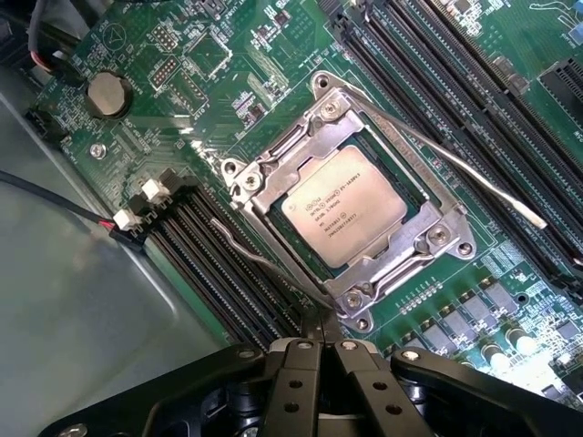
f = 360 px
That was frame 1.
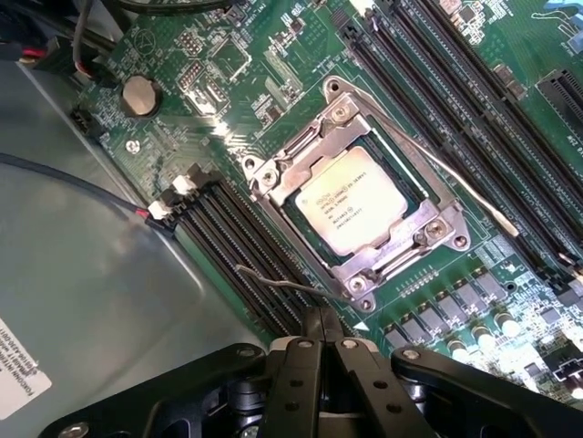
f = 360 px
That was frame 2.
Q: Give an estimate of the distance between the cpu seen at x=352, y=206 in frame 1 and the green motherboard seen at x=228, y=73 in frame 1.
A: 8.2cm
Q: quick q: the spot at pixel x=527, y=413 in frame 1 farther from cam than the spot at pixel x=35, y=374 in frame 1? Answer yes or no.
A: no
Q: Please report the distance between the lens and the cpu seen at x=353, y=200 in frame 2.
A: 16.9cm
